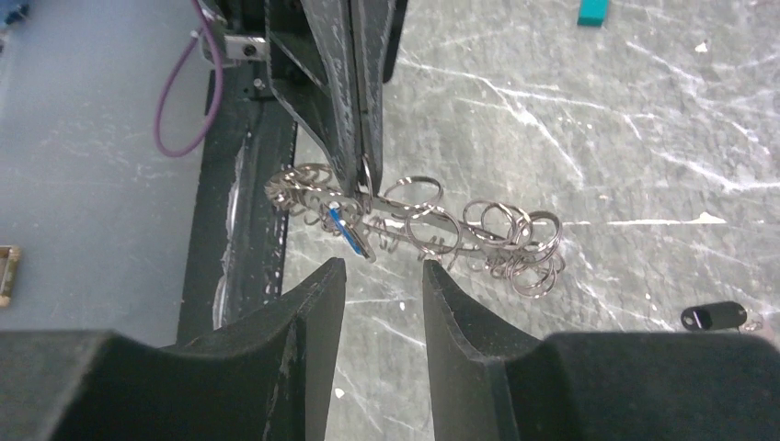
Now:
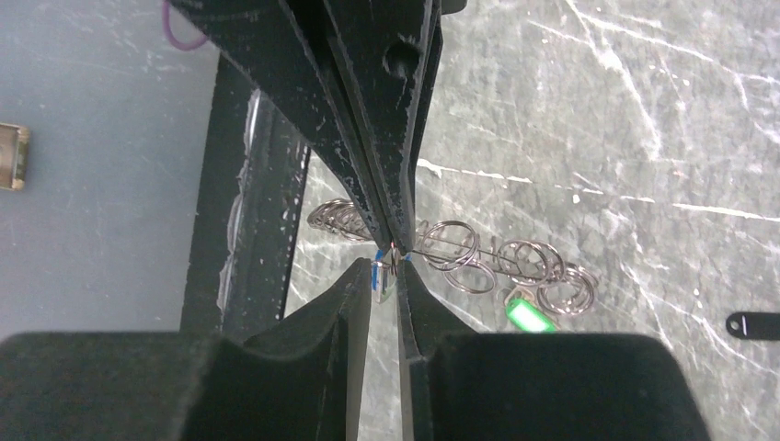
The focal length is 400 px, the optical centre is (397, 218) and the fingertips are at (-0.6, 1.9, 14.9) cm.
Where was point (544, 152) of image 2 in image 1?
[489, 197]
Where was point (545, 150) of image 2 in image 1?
[490, 195]
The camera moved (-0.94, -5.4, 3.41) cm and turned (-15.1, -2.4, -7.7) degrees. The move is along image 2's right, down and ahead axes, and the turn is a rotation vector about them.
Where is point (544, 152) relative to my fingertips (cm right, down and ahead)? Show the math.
Same point in image 1: (489, 197)
Lens distortion: small
Corrected for the turn = (489, 197) rotated by (15.1, 2.4, 7.7) degrees = (521, 102)
Disparity in y = 102 − 152 = -50 px
Pixels from centre = 102 − 218 = -116 px
Depth = (focal length × move down − pixels from centre × move ahead) / disparity = (400 × (-5.4) − (-116) × 3.41) / (-50) = (-2160 − (-395.56)) / (-50) = -1764.44 / (-50) = 35.3 cm
Right of the camera = (x − centre x) × depth / focal length = (544 − 397) × 35.3 / 400 = 13.0 cm
Down from the camera = (y − centre y) × depth / focal length = (152 − 218) × 35.3 / 400 = -5.8 cm
Offset = (right, down, depth) − fingertips = (13.0, -5.8, 35.3) − (-0.6, 1.9, 14.9) = (13.6, -7.7, 20.4) cm
Is that point where the fingertips would close? no
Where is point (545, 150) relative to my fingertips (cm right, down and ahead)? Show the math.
Same point in image 1: (490, 195)
Lens distortion: small
Corrected for the turn = (490, 195) rotated by (15.1, 2.4, 7.7) degrees = (523, 99)
Disparity in y = 99 − 150 = -51 px
Pixels from centre = 99 − 218 = -119 px
Depth = (focal length × move down − pixels from centre × move ahead) / disparity = (400 × (-5.4) − (-119) × 3.41) / (-51) = (-2160 − (-405.79)) / (-51) = -1754.21 / (-51) = 34.4 cm
Right of the camera = (x − centre x) × depth / focal length = (545 − 397) × 34.4 / 400 = 12.7 cm
Down from the camera = (y − centre y) × depth / focal length = (150 − 218) × 34.4 / 400 = -5.8 cm
Offset = (right, down, depth) − fingertips = (12.7, -5.8, 34.4) − (-0.6, 1.9, 14.9) = (13.3, -7.7, 19.5) cm
Is that point where the fingertips would close? no
